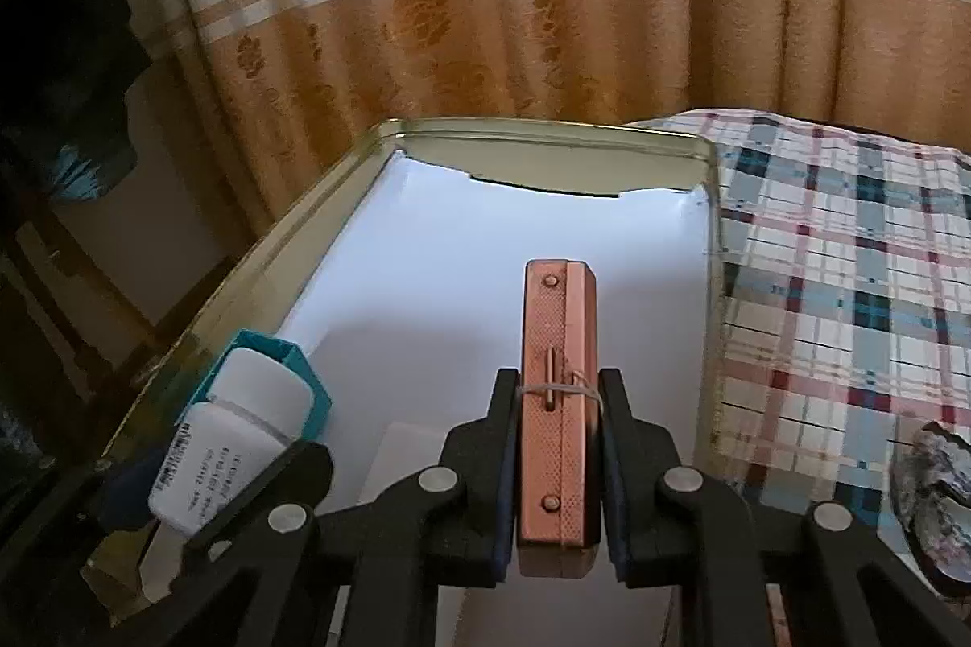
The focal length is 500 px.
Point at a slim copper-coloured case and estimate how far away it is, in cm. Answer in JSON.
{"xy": [558, 520], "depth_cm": 8.7}
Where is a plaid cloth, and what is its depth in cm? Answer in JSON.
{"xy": [871, 255], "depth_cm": 23.3}
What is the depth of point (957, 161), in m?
0.27
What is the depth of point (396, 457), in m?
0.14
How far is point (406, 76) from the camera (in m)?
0.55
